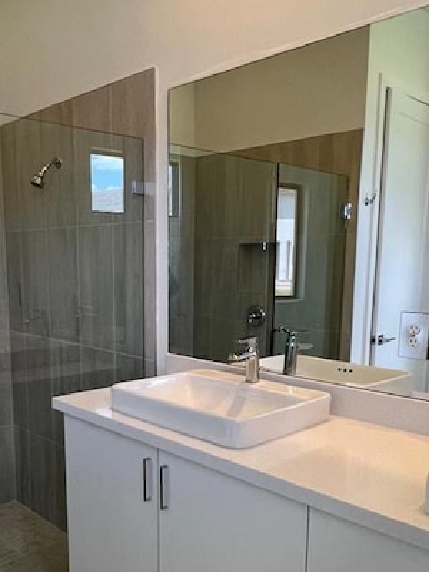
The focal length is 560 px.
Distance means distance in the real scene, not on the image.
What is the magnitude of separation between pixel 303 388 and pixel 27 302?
66.4 inches

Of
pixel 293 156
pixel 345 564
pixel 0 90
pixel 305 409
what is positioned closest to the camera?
pixel 345 564

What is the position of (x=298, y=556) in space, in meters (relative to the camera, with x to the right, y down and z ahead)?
(0.18, 0.60, 1.18)

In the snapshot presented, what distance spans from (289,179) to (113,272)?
2.97 ft

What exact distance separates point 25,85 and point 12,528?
226 cm

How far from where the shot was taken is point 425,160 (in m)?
1.66

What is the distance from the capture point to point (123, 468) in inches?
64.2

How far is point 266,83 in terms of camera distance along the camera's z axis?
191 cm

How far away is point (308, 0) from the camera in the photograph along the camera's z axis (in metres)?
1.76

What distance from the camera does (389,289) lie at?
1710 mm

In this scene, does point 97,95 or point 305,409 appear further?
point 97,95

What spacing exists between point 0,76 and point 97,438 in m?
2.21

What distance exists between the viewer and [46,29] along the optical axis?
2.70m

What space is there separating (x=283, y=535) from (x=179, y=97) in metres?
1.59

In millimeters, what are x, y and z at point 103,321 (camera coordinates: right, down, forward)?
(-516, 172, 2525)

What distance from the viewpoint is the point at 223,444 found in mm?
1405

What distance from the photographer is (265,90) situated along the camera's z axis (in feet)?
6.32

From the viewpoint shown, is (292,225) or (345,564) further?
(292,225)

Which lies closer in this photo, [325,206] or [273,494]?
[273,494]

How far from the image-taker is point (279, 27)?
6.04 feet

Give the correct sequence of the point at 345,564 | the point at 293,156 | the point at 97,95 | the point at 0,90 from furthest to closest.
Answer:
the point at 0,90 > the point at 97,95 > the point at 293,156 > the point at 345,564

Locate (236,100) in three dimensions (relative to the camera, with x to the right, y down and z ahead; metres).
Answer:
(0.07, -0.61, 2.01)

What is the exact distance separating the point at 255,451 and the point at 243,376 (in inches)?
23.7
